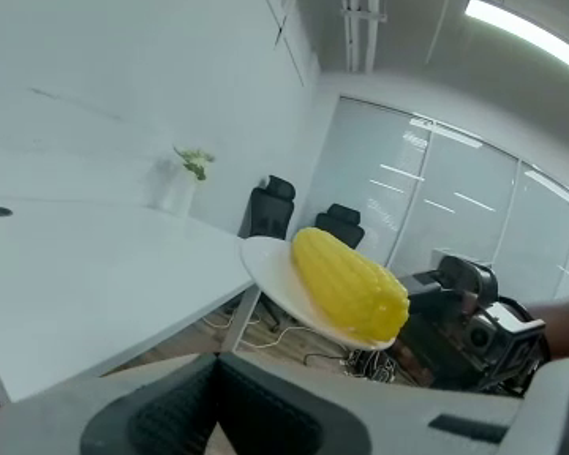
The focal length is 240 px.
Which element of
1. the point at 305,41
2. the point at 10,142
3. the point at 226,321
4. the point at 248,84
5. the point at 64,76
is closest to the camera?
the point at 10,142

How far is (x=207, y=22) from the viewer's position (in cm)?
90.8

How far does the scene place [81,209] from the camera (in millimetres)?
559

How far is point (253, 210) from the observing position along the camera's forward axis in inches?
82.81

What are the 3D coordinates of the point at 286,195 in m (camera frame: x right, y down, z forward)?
(0.027, -0.306, 2.295)

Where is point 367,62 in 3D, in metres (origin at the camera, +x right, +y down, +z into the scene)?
(1.063, -1.896, 2.584)

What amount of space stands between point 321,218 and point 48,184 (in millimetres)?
2570

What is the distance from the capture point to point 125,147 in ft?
2.454

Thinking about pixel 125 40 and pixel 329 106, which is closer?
pixel 125 40

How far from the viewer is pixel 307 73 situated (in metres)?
2.415

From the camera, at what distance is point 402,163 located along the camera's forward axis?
2761 mm

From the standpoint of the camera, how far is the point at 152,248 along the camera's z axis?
517 millimetres

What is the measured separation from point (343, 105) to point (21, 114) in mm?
3132

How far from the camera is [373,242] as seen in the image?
2.835 metres

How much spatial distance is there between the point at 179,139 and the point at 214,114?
0.299 metres

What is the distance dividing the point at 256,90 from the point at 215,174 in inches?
27.06

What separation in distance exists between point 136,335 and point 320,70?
339.2 centimetres

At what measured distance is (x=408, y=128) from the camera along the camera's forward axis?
8.982ft

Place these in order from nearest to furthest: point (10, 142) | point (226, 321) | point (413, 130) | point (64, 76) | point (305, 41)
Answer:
point (10, 142), point (64, 76), point (226, 321), point (305, 41), point (413, 130)

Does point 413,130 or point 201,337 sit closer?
point 201,337

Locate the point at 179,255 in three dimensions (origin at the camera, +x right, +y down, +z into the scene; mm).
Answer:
(-259, 70, 553)

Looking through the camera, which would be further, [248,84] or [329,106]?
[329,106]

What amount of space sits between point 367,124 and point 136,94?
8.906 ft
